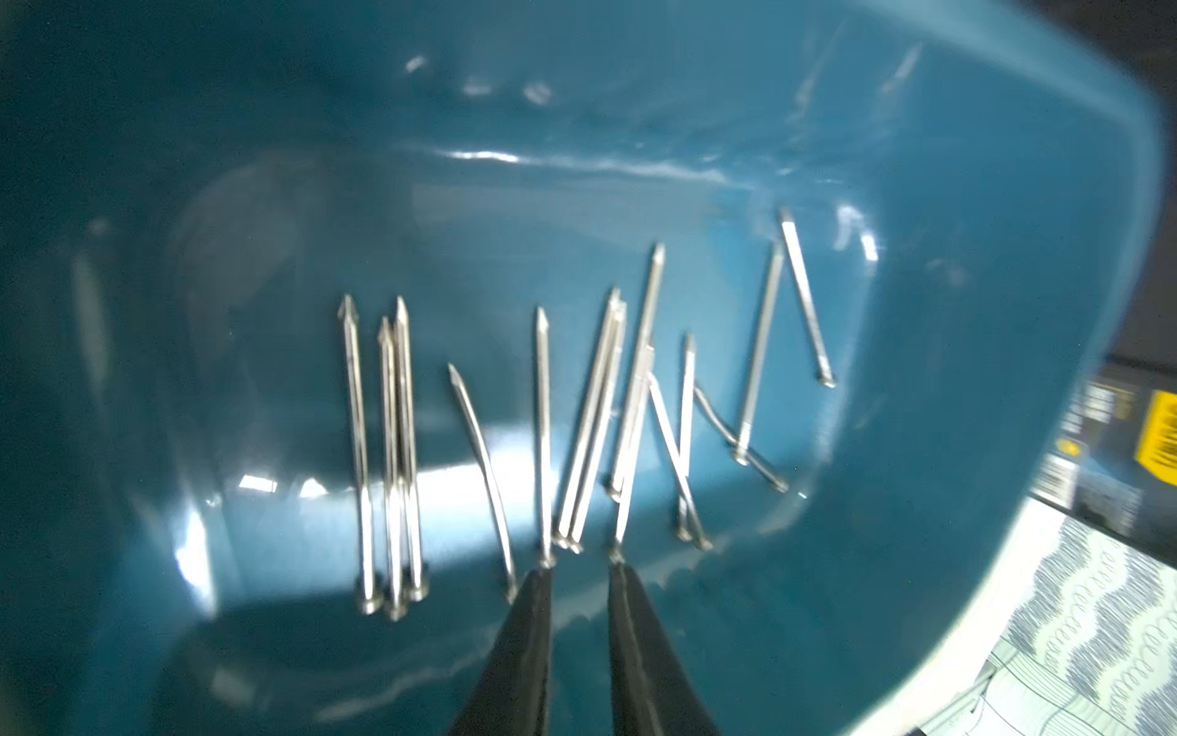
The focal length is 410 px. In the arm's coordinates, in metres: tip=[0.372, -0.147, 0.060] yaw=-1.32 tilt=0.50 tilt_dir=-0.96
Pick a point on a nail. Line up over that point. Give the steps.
Nail: at (786, 216)
Going straight down, the gripper lands at: (531, 510)
Error right in the picture: about 0.088 m
Error up in the picture: about 0.078 m
Picture right, in the arm's axes = (cos(yaw), sin(yaw)) = (cos(-1.32), sin(-1.32)) = (0.248, -0.969)
Picture up, in the arm's axes = (-sin(yaw), cos(yaw)) = (0.969, 0.248)
Move = error right * picture right + error up * picture up = 0.088 * (0.248, -0.969) + 0.078 * (0.969, 0.248) = (0.097, -0.066) m
New position = tip + move = (0.372, -0.147) + (0.097, -0.066) = (0.469, -0.213) m
Distance to move = sqrt(0.097^2 + (-0.066)^2) = 0.117 m
Lined up before the move (within 0.02 m)? 0.117 >= 0.02, so no
